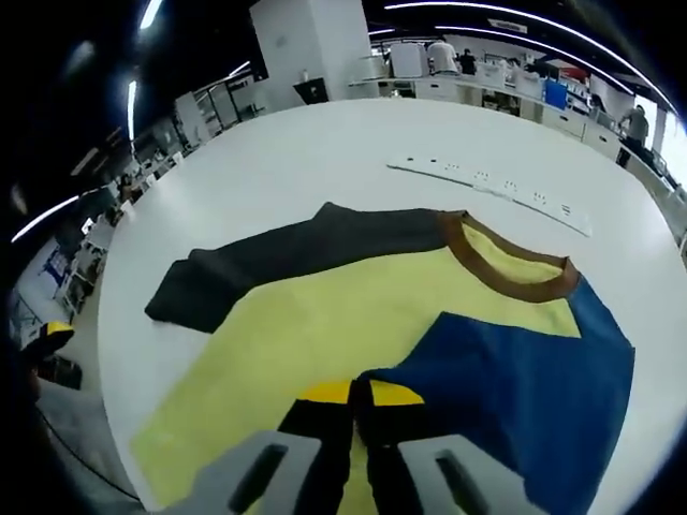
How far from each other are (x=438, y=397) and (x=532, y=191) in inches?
11.37

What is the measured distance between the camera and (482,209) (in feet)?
0.70

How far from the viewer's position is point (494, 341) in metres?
0.12

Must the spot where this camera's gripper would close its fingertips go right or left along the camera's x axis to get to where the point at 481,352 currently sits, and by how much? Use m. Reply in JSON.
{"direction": "right", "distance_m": 0.067}

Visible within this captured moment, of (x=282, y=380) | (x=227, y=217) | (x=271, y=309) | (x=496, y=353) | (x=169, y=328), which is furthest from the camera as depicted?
(x=227, y=217)

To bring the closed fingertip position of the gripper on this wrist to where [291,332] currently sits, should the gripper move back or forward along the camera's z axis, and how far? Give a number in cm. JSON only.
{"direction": "forward", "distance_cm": 3.0}

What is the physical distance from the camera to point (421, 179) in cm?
26.5

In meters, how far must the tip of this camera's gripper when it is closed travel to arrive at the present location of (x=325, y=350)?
0.04

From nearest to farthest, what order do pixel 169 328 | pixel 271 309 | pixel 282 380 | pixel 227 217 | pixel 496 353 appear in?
pixel 496 353 < pixel 282 380 < pixel 271 309 < pixel 169 328 < pixel 227 217

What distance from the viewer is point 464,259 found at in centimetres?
17.0

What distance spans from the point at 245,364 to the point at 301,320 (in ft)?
0.19

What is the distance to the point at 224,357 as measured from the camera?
0.507 feet

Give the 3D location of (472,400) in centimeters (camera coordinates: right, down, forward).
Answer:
(6.7, 7.3, 10.2)

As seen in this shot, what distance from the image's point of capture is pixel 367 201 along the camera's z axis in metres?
0.25

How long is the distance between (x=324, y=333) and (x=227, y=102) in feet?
22.11

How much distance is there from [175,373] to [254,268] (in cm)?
14.1

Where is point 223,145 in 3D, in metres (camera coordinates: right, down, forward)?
(-0.605, -0.595, 0.783)

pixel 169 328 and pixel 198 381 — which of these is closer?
pixel 198 381

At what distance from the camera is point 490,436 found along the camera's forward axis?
0.09 m

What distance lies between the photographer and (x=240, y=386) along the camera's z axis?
0.14 meters

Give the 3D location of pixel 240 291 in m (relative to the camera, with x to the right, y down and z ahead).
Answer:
(-0.109, 0.016, 0.196)

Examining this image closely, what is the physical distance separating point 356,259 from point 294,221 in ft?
0.35

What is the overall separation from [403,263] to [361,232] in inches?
2.12

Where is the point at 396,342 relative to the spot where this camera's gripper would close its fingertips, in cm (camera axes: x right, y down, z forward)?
(1.6, -1.1, 1.4)

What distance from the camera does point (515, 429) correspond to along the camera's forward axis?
85mm

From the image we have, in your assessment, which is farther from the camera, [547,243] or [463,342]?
[547,243]

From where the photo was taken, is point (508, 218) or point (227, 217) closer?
point (508, 218)
